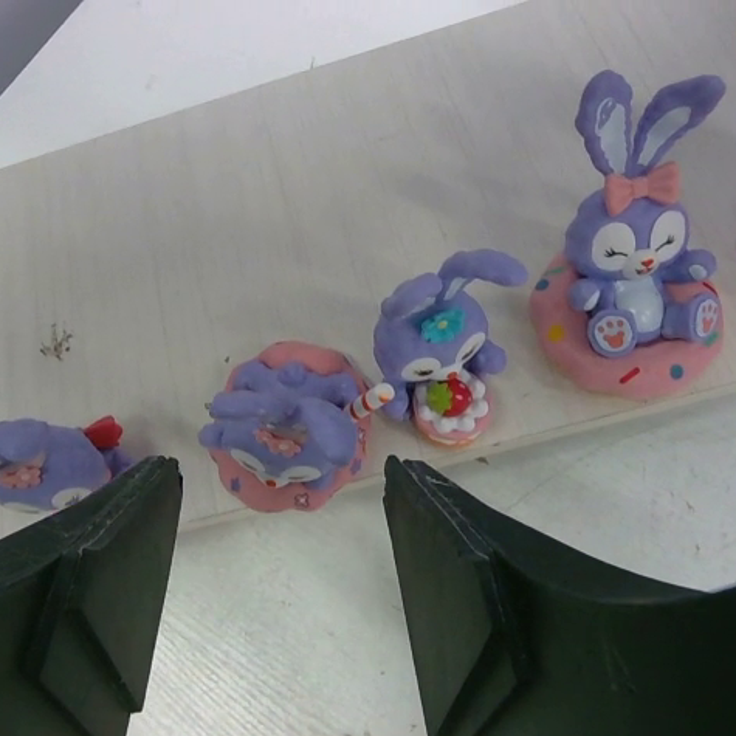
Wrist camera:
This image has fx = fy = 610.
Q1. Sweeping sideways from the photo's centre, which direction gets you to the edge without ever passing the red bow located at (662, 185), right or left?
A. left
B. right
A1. A

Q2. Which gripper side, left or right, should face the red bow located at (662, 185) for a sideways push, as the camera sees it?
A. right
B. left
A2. A

